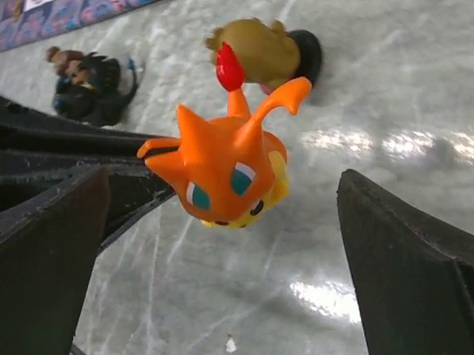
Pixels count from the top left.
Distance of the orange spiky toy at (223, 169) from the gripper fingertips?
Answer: 0.3 inches
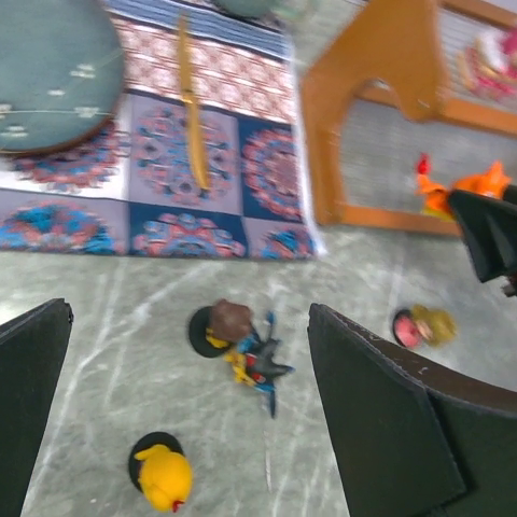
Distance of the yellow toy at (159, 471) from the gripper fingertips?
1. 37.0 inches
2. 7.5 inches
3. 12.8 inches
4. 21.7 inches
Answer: 2
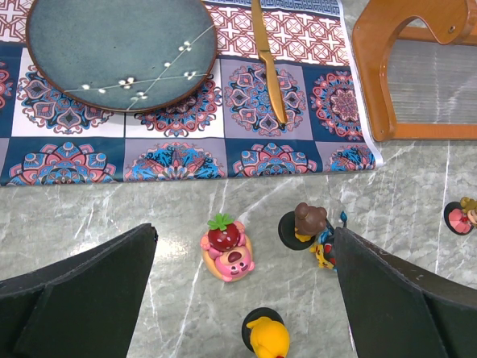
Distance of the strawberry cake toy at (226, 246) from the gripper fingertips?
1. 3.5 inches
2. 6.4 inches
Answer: 2
